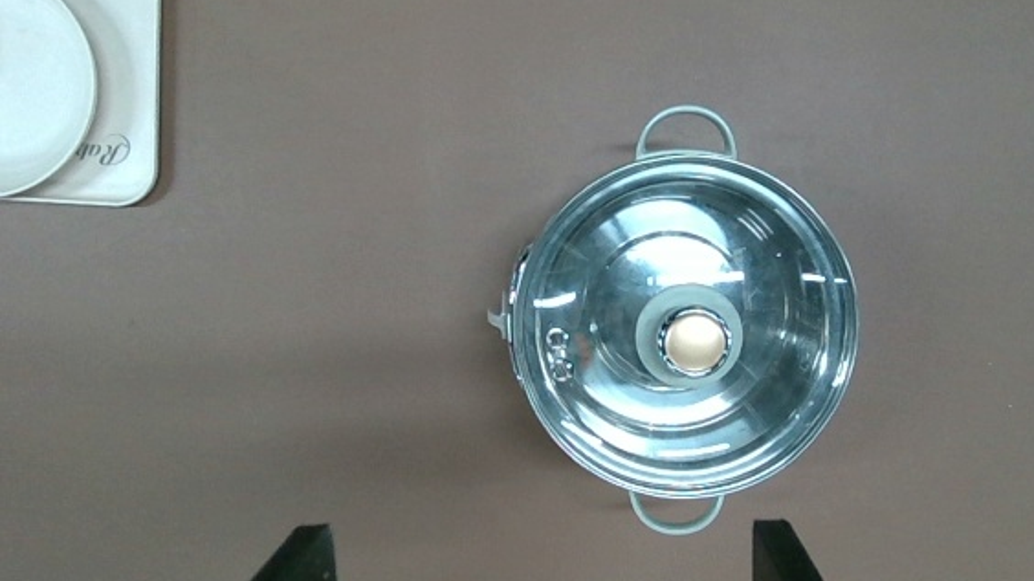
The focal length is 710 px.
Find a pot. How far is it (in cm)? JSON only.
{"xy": [679, 323], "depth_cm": 44.9}
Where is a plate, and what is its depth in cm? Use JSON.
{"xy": [46, 57], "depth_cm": 60.6}
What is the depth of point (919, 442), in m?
0.632
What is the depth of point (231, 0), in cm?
60.8
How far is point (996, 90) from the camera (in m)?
0.612
